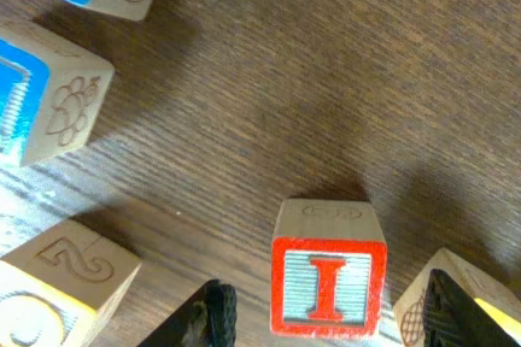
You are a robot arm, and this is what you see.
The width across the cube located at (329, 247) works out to 2.9 centimeters.
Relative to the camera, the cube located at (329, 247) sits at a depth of 10.1 centimeters.
